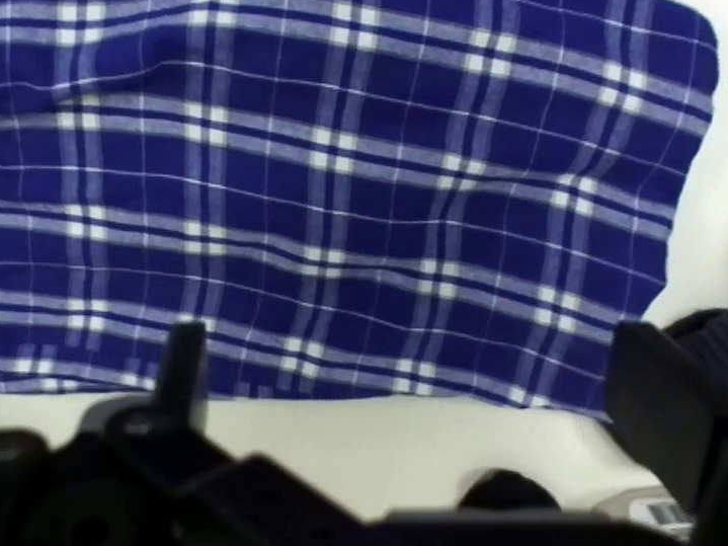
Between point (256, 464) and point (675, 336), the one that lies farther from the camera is point (675, 336).
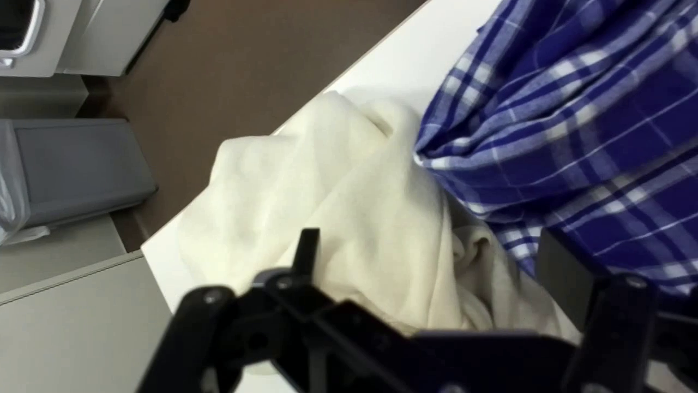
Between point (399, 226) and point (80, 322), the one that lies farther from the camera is point (80, 322).
